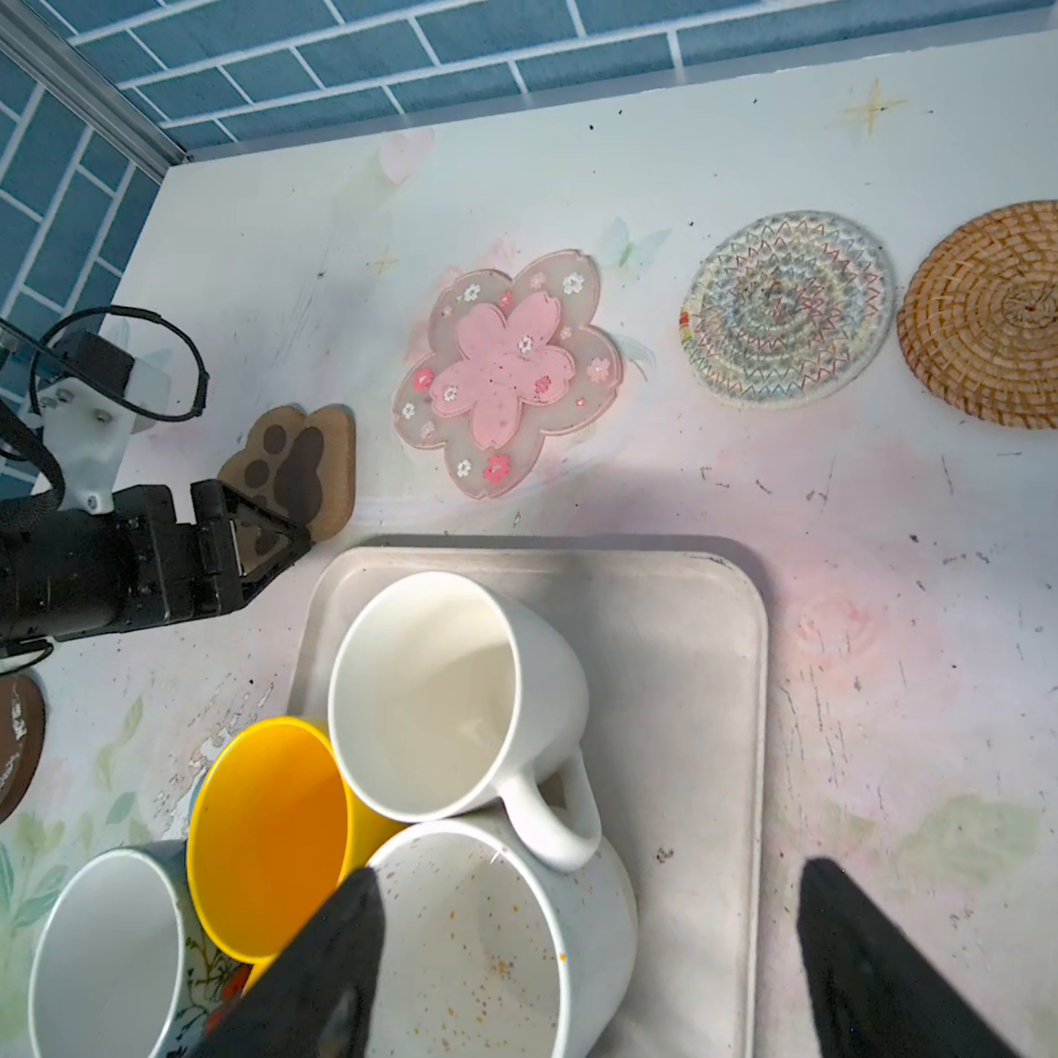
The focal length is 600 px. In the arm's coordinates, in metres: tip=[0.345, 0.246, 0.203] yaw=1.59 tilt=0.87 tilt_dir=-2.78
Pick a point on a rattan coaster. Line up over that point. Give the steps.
Rattan coaster: at (1048, 302)
Where the gripper would land: (738, 819)
Offset right in the image ≈ 0.156 m
Offset up in the image ≈ 0.204 m
Image right, in the arm's axes = (cos(yaw), sin(yaw)) = (cos(1.59), sin(1.59)) = (-0.019, 1.000)
Image up, in the arm's axes = (-sin(yaw), cos(yaw)) = (-1.000, -0.019)
Move = offset right · image right + offset up · image up = 0.156 · (-0.019, 1.000) + 0.204 · (-1.000, -0.019) = (-0.207, 0.152) m
New position = tip + move = (0.345, 0.246) + (-0.207, 0.152) = (0.138, 0.398) m
Length of the move = √((-0.207)² + 0.152²) = 0.257 m
Lined up to begin with (within 0.02 m)? 0.257 ≥ 0.02, so no
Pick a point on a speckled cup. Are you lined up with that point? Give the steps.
Speckled cup: at (508, 949)
Where the gripper would land: (738, 819)
Offset right in the image ≈ -0.111 m
Offset up in the image ≈ -0.054 m
Image right, in the arm's axes = (cos(yaw), sin(yaw)) = (cos(1.59), sin(1.59)) = (-0.019, 1.000)
Image up, in the arm's axes = (-sin(yaw), cos(yaw)) = (-1.000, -0.019)
Move = offset right · image right + offset up · image up = -0.111 · (-0.019, 1.000) + (-0.054) · (-1.000, -0.019) = (0.056, -0.110) m
New position = tip + move = (0.345, 0.246) + (0.056, -0.110) = (0.401, 0.136) m
Length of the move = √(0.056² + (-0.110)²) = 0.123 m
Lined up (within 0.02 m)? 0.123 ≥ 0.02, so no
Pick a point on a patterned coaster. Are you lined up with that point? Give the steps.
Patterned coaster: at (790, 299)
Where the gripper would land: (738, 819)
Offset right in the image ≈ 0.050 m
Offset up in the image ≈ 0.239 m
Image right, in the arm's axes = (cos(yaw), sin(yaw)) = (cos(1.59), sin(1.59)) = (-0.019, 1.000)
Image up, in the arm's axes = (-sin(yaw), cos(yaw)) = (-1.000, -0.019)
Move = offset right · image right + offset up · image up = 0.050 · (-0.019, 1.000) + 0.239 · (-1.000, -0.019) = (-0.240, 0.045) m
New position = tip + move = (0.345, 0.246) + (-0.240, 0.045) = (0.105, 0.291) m
Length of the move = √((-0.240)² + 0.045²) = 0.244 m
Lined up (within 0.02 m)? 0.244 ≥ 0.02, so no
